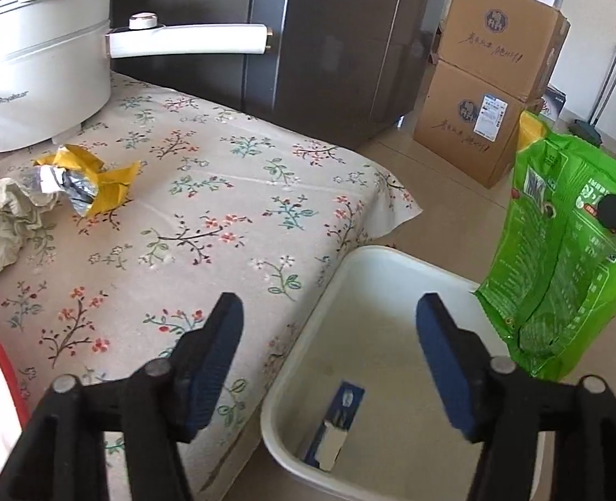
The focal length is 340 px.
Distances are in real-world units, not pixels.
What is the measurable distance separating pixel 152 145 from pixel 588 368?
0.895 meters

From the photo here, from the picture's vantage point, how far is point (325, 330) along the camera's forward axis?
0.284 meters

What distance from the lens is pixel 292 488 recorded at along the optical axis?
372mm

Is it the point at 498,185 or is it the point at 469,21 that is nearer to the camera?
the point at 469,21

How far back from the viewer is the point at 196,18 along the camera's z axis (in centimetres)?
47.8

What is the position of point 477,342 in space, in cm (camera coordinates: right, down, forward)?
(4.6, 2.6, 8.2)

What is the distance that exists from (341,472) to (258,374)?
0.734ft

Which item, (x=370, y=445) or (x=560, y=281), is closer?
(x=560, y=281)

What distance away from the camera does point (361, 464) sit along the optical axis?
0.323m

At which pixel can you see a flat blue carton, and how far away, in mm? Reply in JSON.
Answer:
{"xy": [335, 424], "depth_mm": 340}

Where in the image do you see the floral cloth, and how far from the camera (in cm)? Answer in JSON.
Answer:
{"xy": [212, 220], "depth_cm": 25.1}

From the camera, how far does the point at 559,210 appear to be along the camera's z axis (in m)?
0.166

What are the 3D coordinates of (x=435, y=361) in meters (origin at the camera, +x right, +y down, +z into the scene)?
(0.037, 0.033, 0.091)

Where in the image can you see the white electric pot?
(30, 54)

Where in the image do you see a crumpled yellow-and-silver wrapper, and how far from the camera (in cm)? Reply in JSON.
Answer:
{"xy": [85, 181], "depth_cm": 19.2}

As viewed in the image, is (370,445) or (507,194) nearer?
(370,445)

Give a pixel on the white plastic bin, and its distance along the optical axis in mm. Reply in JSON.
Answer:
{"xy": [398, 265], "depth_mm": 324}

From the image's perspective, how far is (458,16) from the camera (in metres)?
0.751

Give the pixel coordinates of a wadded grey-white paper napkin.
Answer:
(2,220)

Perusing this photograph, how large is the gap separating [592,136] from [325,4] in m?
2.179

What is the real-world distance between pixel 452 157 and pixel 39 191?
3.542ft

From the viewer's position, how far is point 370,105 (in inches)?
32.21

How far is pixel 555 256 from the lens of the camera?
0.171m
